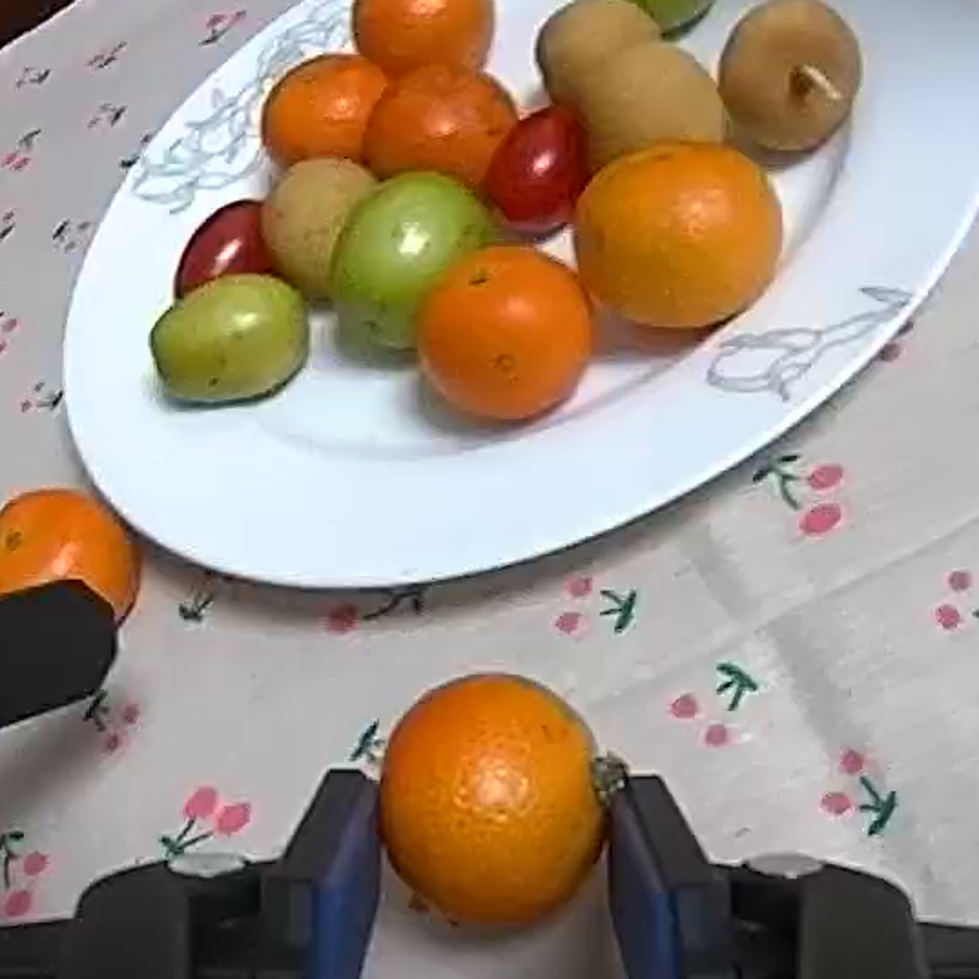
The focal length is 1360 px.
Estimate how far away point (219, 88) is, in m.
0.334
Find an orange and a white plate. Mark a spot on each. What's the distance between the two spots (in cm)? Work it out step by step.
Orange: at (489, 761), depth ≈ 14.5 cm
White plate: at (347, 482), depth ≈ 24.1 cm
Difference across the image ≈ 4.0 cm
Depth difference = 24.1 - 14.5 = 9.6 cm
Distance = √(difference across the image² + depth difference²) = √(4.0² + 9.6²) = 10.4 cm
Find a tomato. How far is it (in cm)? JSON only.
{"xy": [540, 161], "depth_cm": 25.4}
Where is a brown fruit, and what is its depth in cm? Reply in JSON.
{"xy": [793, 53], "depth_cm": 23.3}
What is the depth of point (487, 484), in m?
0.226
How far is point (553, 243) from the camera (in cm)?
26.3
